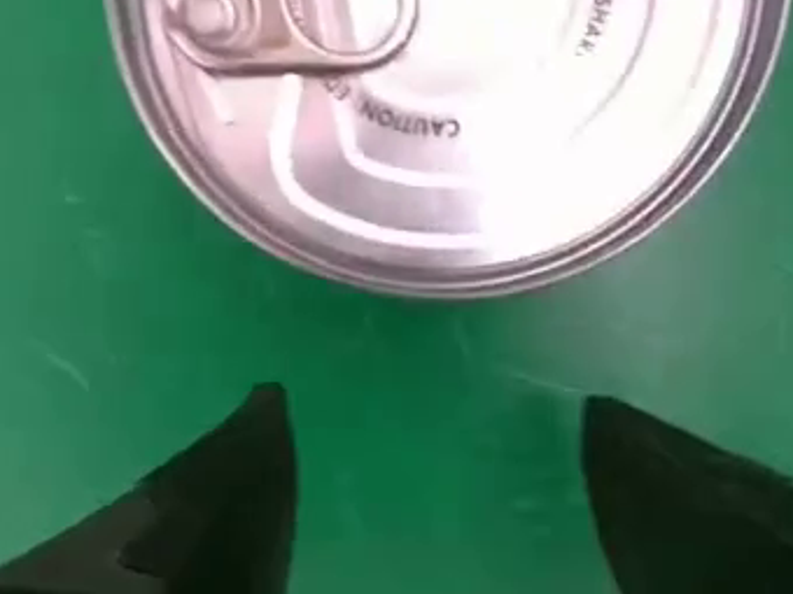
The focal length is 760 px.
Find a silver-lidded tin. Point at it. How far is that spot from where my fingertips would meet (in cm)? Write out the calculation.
Where the fingertips would meet: pixel (444, 420), depth ~ 10.9 cm
Silver-lidded tin: pixel (448, 54), depth ~ 12.3 cm
Forward = object depth - fingertip depth = 12.3 - 10.9 = 1.4 cm
Right of the fingertips ~ 0.2 cm
Down from the fingertips ~ -5.8 cm
Straight-line distance = sqrt(forward**2 + right**2 + down**2) = sqrt(1.4**2 + 0.2**2 + (-5.8)**2) = 6.0 cm
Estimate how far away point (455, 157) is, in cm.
12.4
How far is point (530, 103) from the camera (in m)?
0.123
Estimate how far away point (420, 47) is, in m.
0.124
